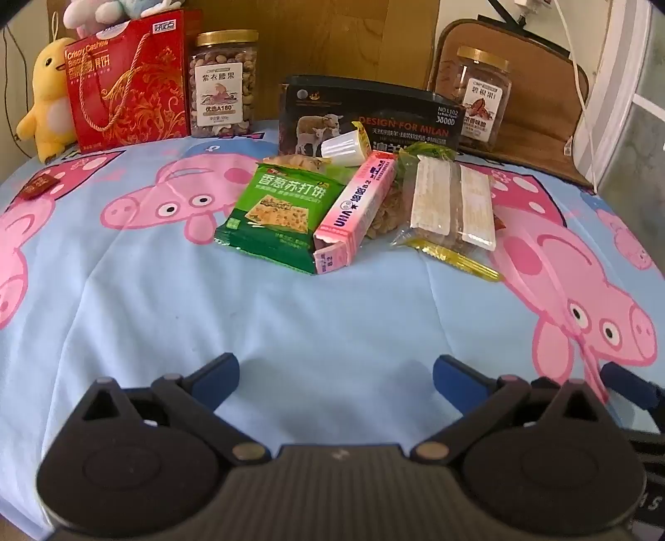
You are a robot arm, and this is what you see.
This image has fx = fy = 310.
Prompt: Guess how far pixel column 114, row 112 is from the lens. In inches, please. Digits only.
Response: 11.9

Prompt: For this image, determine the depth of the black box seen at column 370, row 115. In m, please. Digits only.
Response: 0.287

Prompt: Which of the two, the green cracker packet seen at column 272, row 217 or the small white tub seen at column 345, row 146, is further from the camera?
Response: small white tub

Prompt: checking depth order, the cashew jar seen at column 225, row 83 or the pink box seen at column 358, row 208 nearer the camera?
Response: pink box

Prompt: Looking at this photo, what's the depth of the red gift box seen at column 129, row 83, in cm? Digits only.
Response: 28.1

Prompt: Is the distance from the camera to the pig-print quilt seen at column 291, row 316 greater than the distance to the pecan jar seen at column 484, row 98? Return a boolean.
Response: false

